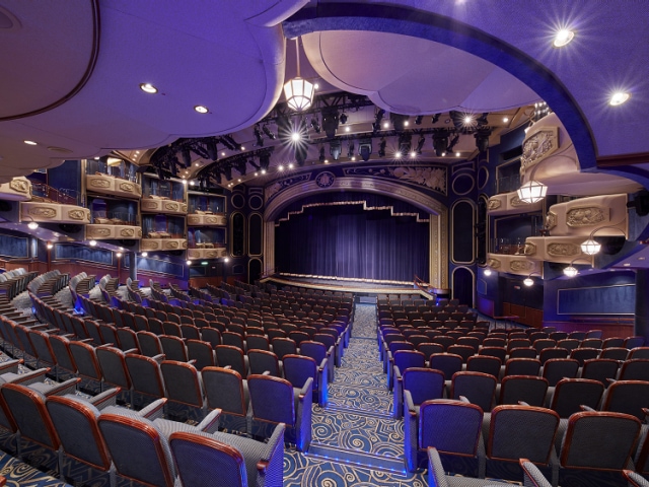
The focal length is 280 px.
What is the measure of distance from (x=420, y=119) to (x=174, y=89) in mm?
8193

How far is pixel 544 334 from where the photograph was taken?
6.80 m

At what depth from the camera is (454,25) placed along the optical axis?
215cm

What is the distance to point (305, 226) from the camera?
21844 millimetres

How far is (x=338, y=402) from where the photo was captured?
452 cm

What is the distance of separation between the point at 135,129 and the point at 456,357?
18.1 ft

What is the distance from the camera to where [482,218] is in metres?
13.9

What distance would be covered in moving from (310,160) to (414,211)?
22.9 feet

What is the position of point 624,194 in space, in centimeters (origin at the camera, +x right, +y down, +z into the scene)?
(726, -119, 684)

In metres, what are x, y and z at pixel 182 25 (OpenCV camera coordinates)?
(-0.94, -1.43, 1.86)

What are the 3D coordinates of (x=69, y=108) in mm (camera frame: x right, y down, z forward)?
(-2638, -1400, 2920)

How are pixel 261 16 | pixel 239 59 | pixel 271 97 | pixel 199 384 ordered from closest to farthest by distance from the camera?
pixel 261 16 → pixel 239 59 → pixel 271 97 → pixel 199 384

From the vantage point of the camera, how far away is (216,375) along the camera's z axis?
10.5 feet

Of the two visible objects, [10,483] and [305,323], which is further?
[305,323]

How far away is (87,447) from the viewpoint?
7.55ft

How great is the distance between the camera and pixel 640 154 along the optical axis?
10.1ft

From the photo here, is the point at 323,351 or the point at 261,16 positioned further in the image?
the point at 323,351

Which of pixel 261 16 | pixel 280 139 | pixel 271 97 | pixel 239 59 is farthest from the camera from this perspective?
pixel 280 139

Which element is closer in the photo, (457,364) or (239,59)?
(239,59)

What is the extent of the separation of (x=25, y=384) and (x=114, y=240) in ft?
44.5

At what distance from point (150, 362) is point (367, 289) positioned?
14.5m

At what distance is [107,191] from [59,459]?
14.3m

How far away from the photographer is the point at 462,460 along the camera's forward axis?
2885mm
